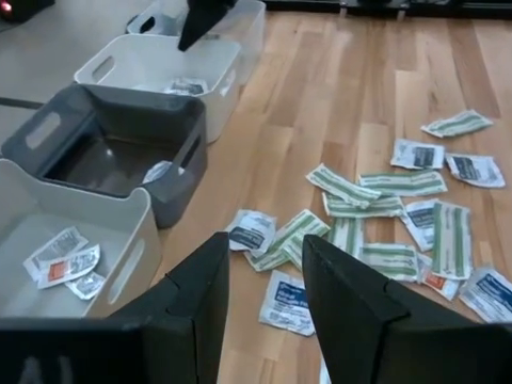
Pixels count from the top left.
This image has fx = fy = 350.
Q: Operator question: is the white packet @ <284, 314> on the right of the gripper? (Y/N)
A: Y.
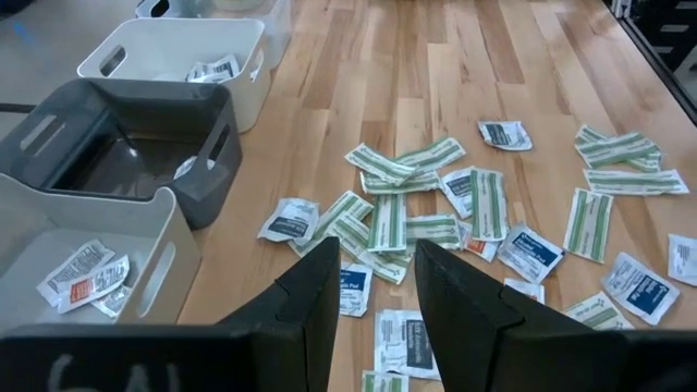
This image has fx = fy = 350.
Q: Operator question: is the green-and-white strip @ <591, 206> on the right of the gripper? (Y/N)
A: Y.
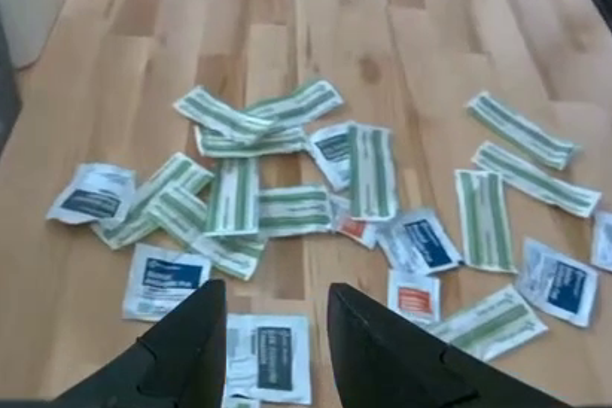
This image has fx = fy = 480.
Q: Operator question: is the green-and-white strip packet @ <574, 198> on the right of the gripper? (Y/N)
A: Y.
